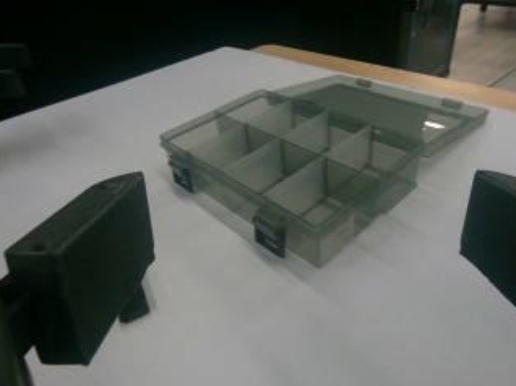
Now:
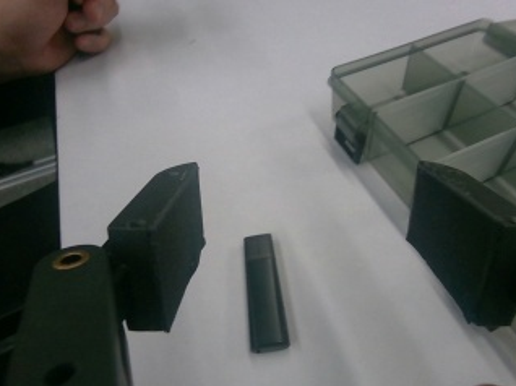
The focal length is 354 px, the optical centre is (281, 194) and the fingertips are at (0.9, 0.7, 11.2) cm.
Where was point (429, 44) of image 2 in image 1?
[228, 110]
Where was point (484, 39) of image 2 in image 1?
[268, 102]
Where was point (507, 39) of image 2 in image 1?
[281, 99]
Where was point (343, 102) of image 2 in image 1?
[170, 153]
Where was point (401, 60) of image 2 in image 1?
[211, 123]
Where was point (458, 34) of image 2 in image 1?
[247, 101]
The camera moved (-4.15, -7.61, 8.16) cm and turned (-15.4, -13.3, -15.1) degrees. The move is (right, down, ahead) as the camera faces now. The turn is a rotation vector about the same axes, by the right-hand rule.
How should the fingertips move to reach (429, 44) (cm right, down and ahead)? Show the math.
In image 1: (228, 110)
Lens distortion: small
Without the rotation = (228, 110) rotated by (15.4, 13.3, 15.1) degrees = (349, -1)
Shift in x = 349 - 429 = -80 px
Pixels from centre = 349 - 281 = 68 px
Depth = (focal length * move right - pixels from centre * move ahead) / shift = (354 * (-4.15) - 68 * 8.16) / (-80) = (-1469.1 - 554.88) / (-80) = -2023.98 / (-80) = 25.3 cm
Right of the camera = (x - centre x) * depth / focal length = (429 - 281) * 25.3 / 354 = 10.6 cm
Down from the camera = (y - centre y) * depth / focal length = (44 - 194) * 25.3 / 354 = -10.7 cm
Offset = (right, down, depth) - fingertips = (10.6, -10.7, 25.3) - (0.9, 0.7, 11.2) = (9.7, -11.4, 14.1) cm
Would the fingertips close on that exact spot? no
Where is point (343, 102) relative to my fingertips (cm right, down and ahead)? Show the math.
In image 1: (170, 153)
Lens distortion: small
Without the rotation = (170, 153) rotated by (15.4, 13.3, 15.1) degrees = (278, 37)
Shift in x = 278 - 343 = -65 px
Pixels from centre = 278 - 281 = -3 px
Depth = (focal length * move right - pixels from centre * move ahead) / shift = (354 * (-4.15) - (-3) * 8.16) / (-65) = (-1469.1 - (-24.48)) / (-65) = -1444.62 / (-65) = 22.2 cm
Right of the camera = (x - centre x) * depth / focal length = (343 - 281) * 22.2 / 354 = 3.9 cm
Down from the camera = (y - centre y) * depth / focal length = (102 - 194) * 22.2 / 354 = -5.8 cm
Offset = (right, down, depth) - fingertips = (3.9, -5.8, 22.2) - (0.9, 0.7, 11.2) = (3.0, -6.5, 11.0) cm
Would the fingertips close on that exact spot? no
